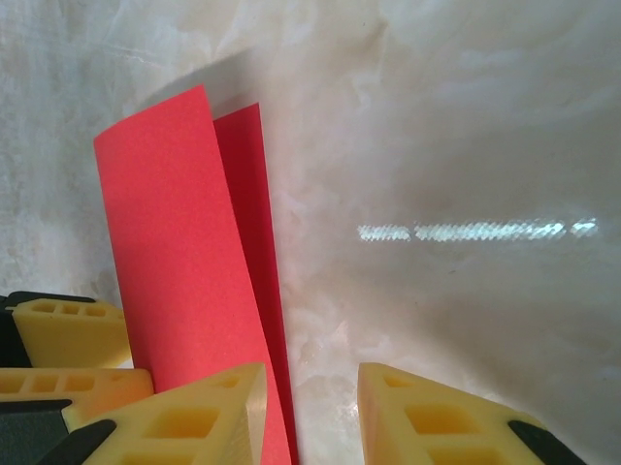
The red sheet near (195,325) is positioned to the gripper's left.
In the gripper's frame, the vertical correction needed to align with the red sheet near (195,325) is 2 centimetres down.
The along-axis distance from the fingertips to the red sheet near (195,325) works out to 5 centimetres.
